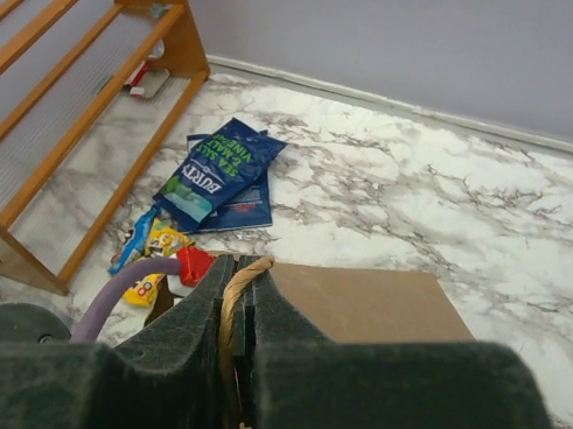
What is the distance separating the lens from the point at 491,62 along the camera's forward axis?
629 millimetres

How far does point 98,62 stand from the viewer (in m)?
0.722

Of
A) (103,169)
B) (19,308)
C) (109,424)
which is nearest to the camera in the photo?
(109,424)

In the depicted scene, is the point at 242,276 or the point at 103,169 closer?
the point at 242,276

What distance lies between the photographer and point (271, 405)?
0.032 metres

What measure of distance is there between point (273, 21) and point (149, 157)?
312 mm

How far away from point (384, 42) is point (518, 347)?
1.491ft

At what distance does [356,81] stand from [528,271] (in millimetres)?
404

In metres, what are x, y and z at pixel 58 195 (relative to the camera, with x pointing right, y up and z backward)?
(-0.382, 0.032, -0.745)

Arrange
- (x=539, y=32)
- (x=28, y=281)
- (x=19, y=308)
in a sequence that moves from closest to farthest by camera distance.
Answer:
(x=19, y=308)
(x=539, y=32)
(x=28, y=281)

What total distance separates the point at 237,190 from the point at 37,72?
46.7 cm

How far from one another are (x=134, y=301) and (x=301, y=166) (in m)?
0.311

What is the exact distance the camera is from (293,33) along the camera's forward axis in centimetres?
77.2

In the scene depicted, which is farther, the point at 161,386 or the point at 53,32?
the point at 53,32

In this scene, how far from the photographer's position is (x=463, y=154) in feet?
2.196

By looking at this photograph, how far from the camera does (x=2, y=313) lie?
183mm

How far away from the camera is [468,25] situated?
607 millimetres

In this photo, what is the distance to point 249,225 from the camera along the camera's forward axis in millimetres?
645

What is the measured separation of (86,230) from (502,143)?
62.9 cm

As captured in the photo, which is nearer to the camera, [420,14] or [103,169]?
[420,14]

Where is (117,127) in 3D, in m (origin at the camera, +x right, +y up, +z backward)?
(-0.313, 0.161, -0.828)

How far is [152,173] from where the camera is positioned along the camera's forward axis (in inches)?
29.29

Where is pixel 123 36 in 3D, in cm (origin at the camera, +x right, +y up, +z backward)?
(-27.9, 30.4, -76.0)
